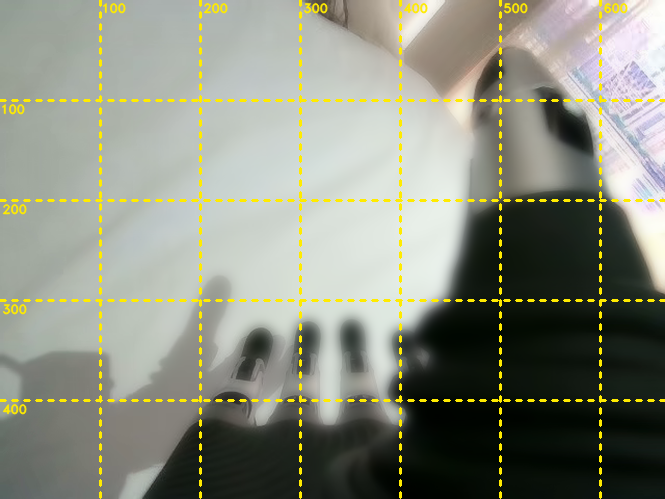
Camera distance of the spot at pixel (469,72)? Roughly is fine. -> 2.6 m
